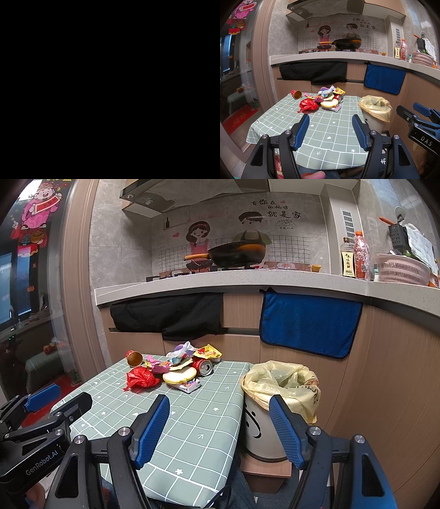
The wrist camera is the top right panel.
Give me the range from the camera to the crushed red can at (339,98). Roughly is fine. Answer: 551 mm
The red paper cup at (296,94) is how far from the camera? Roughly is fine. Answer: 618 mm
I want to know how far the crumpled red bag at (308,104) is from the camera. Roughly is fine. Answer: 444 mm
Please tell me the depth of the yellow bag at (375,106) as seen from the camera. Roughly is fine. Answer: 444 mm
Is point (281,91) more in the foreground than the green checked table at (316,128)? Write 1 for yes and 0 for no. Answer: 0
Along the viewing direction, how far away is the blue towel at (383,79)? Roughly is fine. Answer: 561 mm
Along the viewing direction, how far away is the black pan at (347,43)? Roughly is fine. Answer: 701 mm
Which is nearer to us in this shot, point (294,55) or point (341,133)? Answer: Point (341,133)
